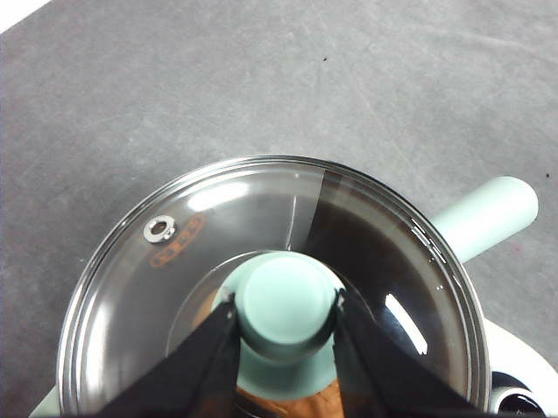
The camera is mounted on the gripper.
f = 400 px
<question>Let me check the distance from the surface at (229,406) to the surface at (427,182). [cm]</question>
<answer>30.5</answer>
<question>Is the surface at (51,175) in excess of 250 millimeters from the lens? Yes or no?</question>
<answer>yes</answer>
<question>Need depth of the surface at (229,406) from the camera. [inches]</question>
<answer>3.8</answer>
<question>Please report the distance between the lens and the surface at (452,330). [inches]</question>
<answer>6.3</answer>
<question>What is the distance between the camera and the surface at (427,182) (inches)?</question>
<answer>14.0</answer>
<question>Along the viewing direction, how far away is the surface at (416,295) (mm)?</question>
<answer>170</answer>
